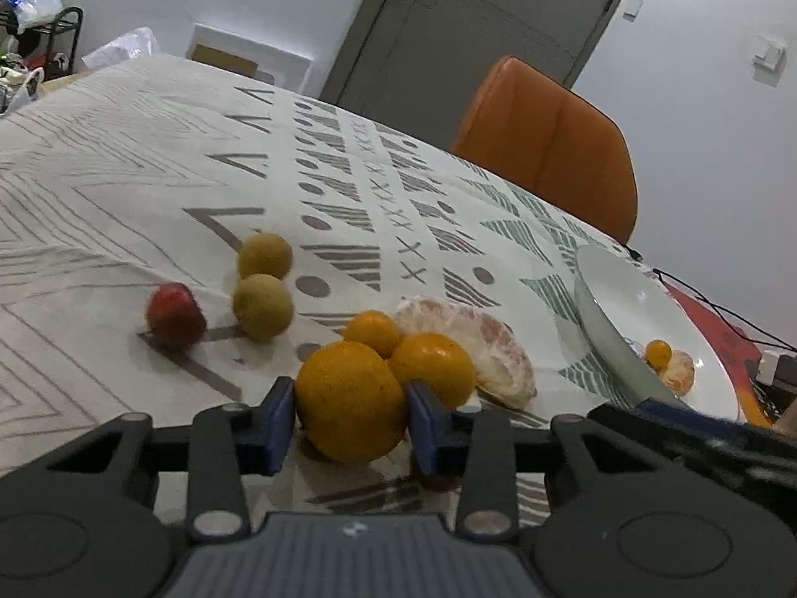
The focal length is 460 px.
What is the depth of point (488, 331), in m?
0.239
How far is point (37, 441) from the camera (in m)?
0.111
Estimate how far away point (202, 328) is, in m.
0.169
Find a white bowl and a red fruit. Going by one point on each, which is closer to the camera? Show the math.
White bowl: pixel (620, 303), depth ≈ 37.9 cm
Red fruit: pixel (173, 316), depth ≈ 15.9 cm
Depths: 15.9 < 37.9
Closer: red fruit
